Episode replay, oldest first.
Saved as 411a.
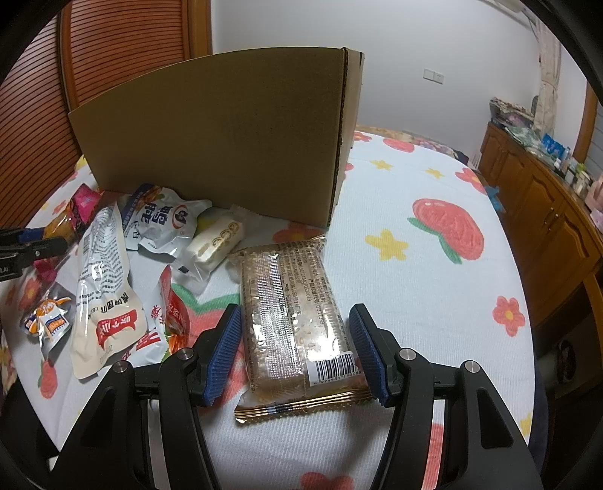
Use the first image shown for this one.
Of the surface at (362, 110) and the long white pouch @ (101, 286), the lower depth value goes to the long white pouch @ (101, 286).
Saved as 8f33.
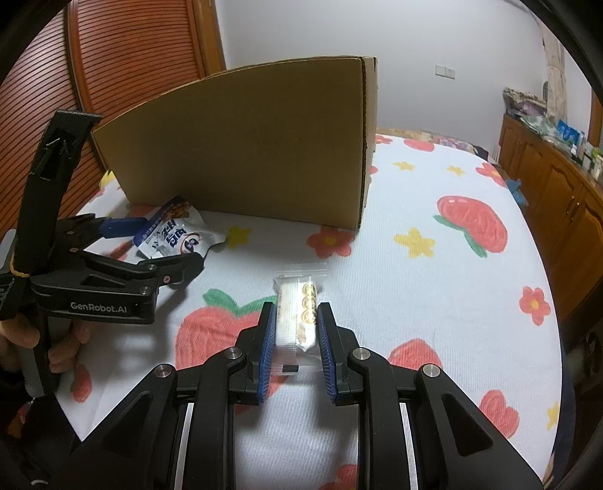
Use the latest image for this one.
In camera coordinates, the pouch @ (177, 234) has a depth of 17.5 cm.
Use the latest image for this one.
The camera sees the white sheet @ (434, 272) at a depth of 13.8 cm.
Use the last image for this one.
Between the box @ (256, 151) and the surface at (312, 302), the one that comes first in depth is the surface at (312, 302).
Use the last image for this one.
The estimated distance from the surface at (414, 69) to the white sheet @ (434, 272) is 195.7 cm.
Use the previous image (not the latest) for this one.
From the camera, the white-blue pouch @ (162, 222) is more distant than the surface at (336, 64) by 7.1 cm.
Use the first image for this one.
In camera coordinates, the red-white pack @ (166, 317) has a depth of 9.9 cm.
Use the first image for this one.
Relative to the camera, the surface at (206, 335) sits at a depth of 8.6 cm.
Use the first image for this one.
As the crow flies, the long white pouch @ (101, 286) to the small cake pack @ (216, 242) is 9.2 cm.
